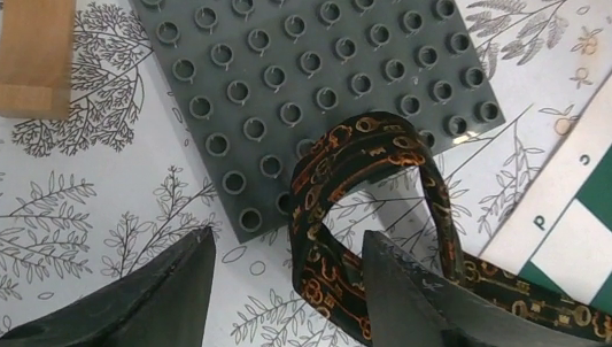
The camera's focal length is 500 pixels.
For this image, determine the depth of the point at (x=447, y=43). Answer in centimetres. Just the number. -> 21.3
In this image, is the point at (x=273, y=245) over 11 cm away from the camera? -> Yes.
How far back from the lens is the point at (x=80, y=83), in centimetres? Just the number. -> 19.6
